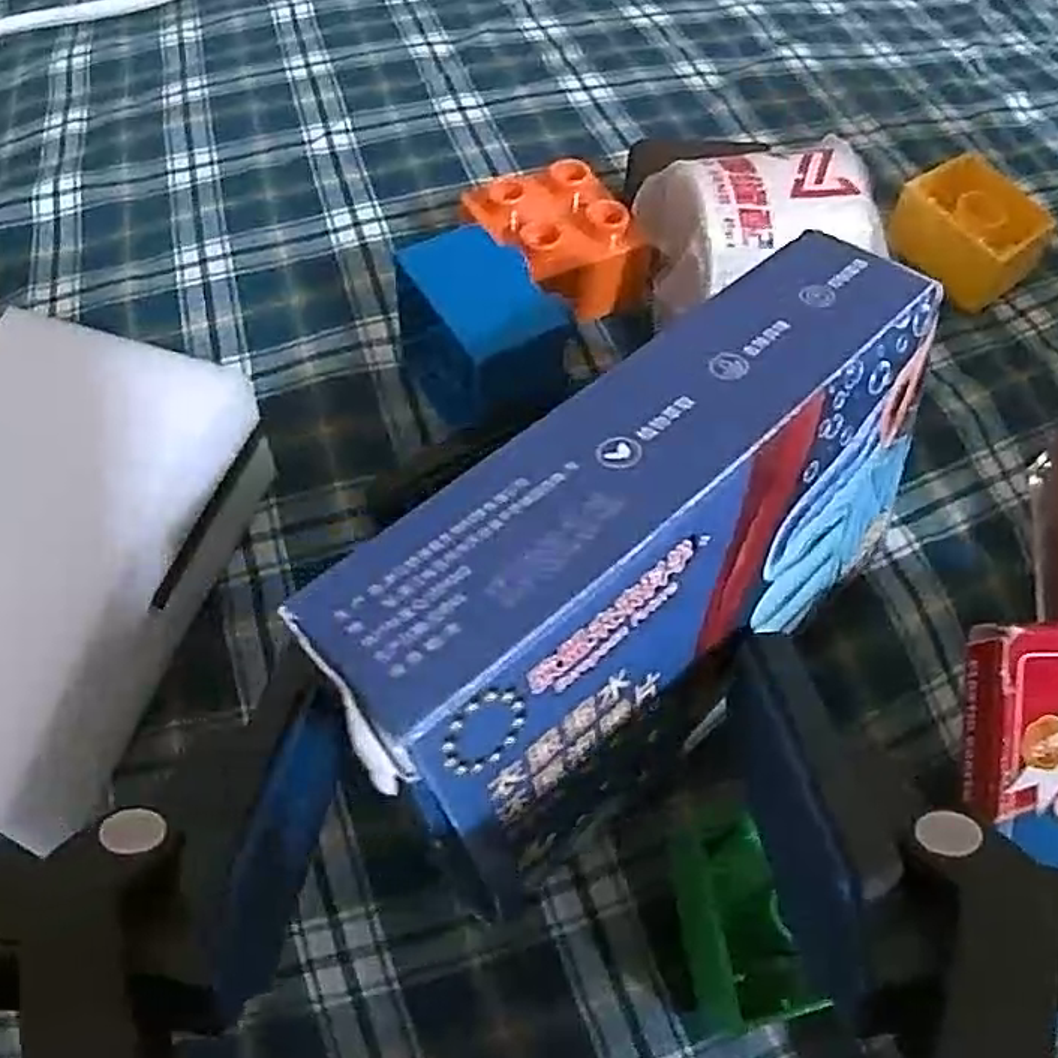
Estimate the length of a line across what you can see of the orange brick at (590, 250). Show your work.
Real size ~ 3.9 cm
Endpoints: (508, 176), (641, 297)
Size in pixels = sqrt((641 - 508)**2 + (297 - 176)**2) = 180 px
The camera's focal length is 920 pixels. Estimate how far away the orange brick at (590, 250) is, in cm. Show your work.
Distance = focal length * real size / size in pixels = 920 * 3.9 / 180 = 19.9 cm
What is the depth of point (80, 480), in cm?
13.5
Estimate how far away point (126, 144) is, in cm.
23.2
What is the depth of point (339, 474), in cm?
17.2
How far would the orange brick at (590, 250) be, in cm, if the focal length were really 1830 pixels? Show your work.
Distance = focal length * real size / size in pixels = 1830 * 3.9 / 180 = 39.6 cm
